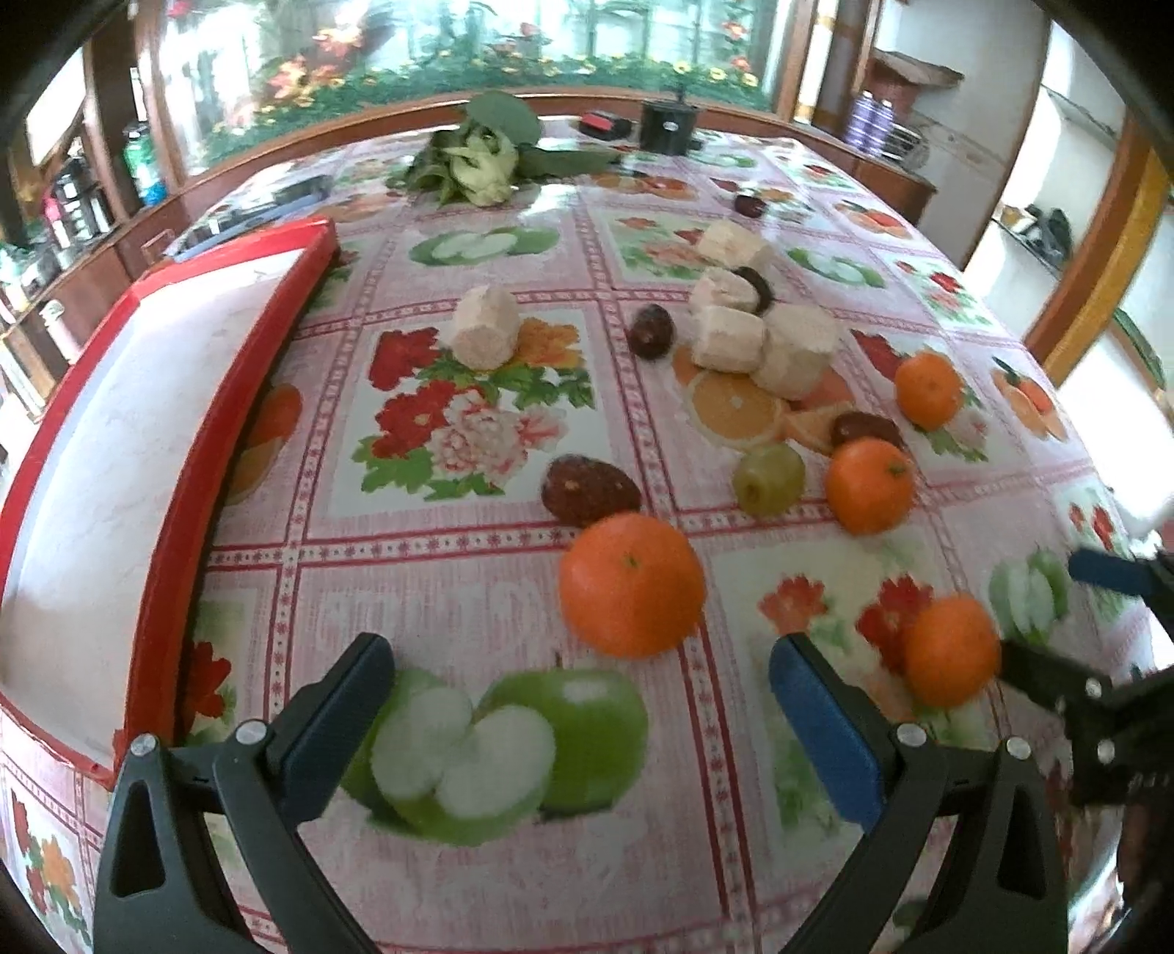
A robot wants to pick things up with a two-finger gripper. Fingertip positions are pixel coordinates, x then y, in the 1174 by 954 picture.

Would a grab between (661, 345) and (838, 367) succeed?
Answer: Yes

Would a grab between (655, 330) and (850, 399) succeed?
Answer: Yes

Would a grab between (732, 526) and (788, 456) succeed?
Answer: Yes

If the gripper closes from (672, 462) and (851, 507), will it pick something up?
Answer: No

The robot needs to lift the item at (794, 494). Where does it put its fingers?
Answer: [[752, 440], [781, 546]]

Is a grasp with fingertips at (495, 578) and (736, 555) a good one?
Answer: Yes

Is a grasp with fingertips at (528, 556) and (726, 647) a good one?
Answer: Yes

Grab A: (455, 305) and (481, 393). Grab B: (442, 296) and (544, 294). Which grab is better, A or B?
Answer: A

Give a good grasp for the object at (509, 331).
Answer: [[431, 341], [545, 336]]

